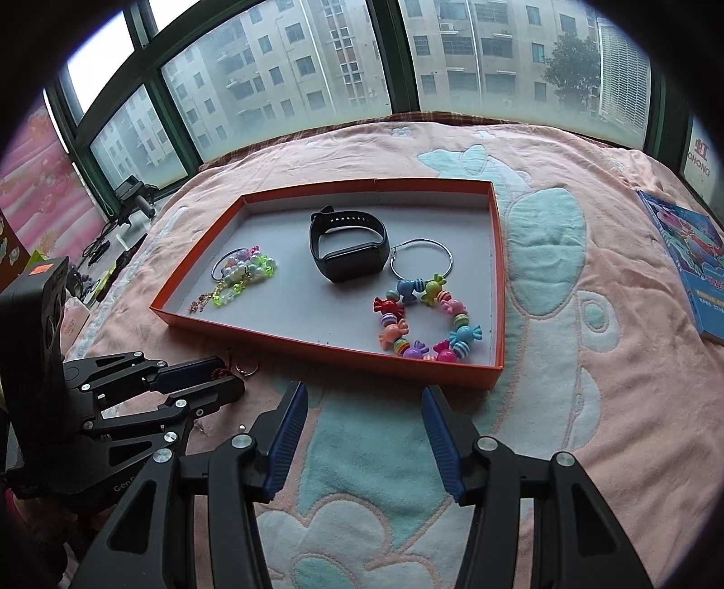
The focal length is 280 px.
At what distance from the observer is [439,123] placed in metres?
0.418

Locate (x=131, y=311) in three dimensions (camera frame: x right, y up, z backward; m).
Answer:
(-0.313, 0.003, -0.280)

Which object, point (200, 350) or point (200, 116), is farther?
point (200, 116)

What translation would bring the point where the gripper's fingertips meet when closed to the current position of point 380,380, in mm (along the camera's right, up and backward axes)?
(9, -3, -31)

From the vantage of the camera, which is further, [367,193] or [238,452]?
[367,193]

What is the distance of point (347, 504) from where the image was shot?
0.119 m

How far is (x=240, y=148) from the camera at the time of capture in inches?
22.69

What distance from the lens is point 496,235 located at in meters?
0.187

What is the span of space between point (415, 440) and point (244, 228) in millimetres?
306

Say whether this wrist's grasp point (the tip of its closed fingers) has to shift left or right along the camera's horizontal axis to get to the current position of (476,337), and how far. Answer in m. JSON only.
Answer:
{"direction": "right", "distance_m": 0.065}

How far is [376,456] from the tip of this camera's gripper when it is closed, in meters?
0.039

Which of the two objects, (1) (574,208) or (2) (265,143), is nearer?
(1) (574,208)

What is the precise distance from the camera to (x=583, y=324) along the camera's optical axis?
0.484 ft

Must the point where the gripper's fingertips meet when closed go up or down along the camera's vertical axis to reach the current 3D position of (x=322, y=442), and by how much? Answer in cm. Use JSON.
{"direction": "down", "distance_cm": 3.6}

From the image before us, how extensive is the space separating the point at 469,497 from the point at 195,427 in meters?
0.183

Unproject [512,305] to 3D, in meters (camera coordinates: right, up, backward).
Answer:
(0.103, 0.006, -0.172)

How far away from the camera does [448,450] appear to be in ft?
0.256

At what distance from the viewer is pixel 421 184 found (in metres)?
0.245

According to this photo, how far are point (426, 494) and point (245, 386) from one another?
0.441 ft

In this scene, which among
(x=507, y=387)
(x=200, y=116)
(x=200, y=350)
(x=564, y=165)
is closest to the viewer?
(x=507, y=387)

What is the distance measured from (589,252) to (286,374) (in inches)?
10.48

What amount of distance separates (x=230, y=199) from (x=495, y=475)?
492 millimetres

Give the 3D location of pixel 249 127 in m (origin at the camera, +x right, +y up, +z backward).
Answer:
(-0.285, 0.468, -0.542)

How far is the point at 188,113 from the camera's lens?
0.496m

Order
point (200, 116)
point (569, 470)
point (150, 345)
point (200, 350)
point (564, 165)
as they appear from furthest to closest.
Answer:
point (200, 116), point (564, 165), point (150, 345), point (200, 350), point (569, 470)

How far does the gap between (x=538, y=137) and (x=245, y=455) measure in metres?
0.562

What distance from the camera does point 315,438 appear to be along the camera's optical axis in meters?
0.146
